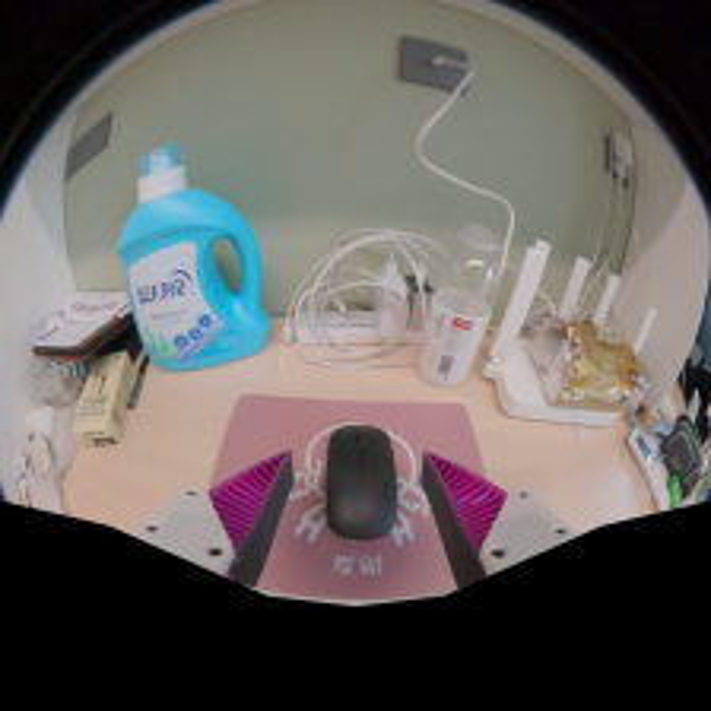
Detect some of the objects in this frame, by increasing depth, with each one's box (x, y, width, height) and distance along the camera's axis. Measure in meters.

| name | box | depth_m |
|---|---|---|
| pink mouse pad | [213, 397, 273, 206] | 0.171 |
| black computer mouse | [327, 425, 70, 115] | 0.222 |
| clear plastic bottle | [419, 225, 83, 162] | 0.256 |
| blue detergent bottle | [117, 146, 153, 225] | 0.272 |
| white wifi router | [482, 241, 175, 184] | 0.286 |
| white power strip | [295, 311, 127, 35] | 0.368 |
| coiled white cable | [282, 229, 169, 139] | 0.386 |

